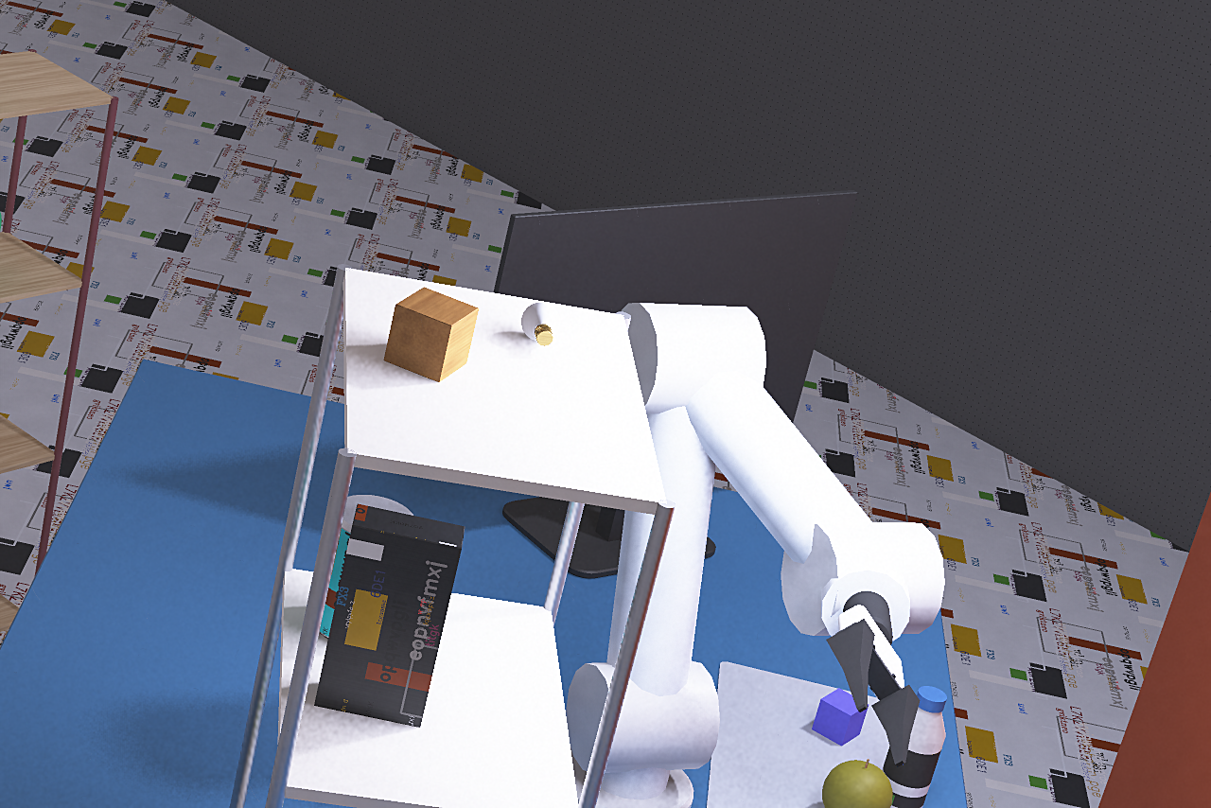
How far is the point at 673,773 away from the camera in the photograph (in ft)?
9.038

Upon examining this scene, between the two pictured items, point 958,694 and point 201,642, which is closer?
point 201,642

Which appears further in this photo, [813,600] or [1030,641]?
[1030,641]

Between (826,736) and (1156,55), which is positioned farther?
(1156,55)

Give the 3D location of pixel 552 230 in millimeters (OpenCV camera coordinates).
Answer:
(-56, -186, 2972)

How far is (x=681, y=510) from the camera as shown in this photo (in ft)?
8.602

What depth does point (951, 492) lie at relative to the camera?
17.486ft

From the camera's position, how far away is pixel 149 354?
5.085m

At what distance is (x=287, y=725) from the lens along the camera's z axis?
2.080 metres

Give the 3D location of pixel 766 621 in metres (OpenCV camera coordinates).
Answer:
(0.184, 0.248, 3.159)

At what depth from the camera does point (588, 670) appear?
2.680 metres

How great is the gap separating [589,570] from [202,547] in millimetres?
442

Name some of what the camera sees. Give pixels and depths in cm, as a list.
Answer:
- block (430,334): 211.9 cm
- bulb (540,323): 222.1 cm

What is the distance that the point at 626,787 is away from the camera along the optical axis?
268.9 centimetres

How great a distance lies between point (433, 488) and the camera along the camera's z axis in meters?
3.269

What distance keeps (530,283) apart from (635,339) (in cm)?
40.6

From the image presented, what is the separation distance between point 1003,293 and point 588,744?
9.767 feet

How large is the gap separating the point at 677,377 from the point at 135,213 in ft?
10.739
